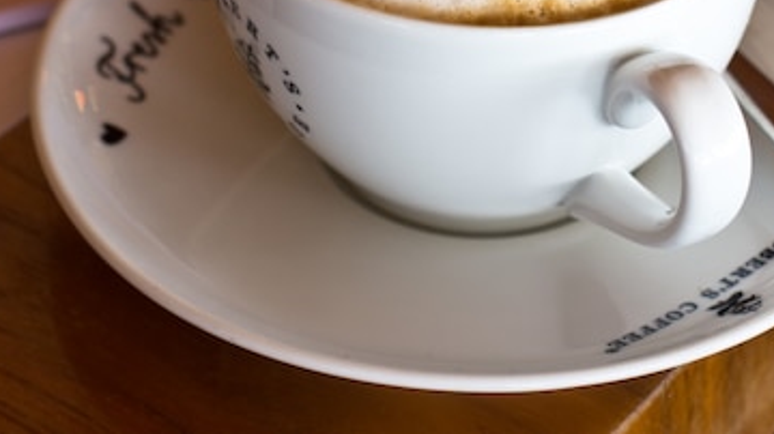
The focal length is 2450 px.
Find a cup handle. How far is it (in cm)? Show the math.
Pixel: (695, 151)
Opposite edges: (650, 246), (693, 61)
Span in pixels = √((693 - 650)² + (246 - 61)²) = 190 px
Real span ≈ 3.1 cm
Depth = focal length × real span / span in pixels = 2450 × 3.1 / 190 = 40.0 cm
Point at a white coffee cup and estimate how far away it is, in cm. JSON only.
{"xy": [448, 61], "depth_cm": 40.3}
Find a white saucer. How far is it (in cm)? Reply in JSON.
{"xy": [409, 284], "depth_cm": 43.3}
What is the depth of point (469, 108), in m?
0.411
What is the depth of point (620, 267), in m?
0.436
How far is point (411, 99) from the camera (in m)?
0.412
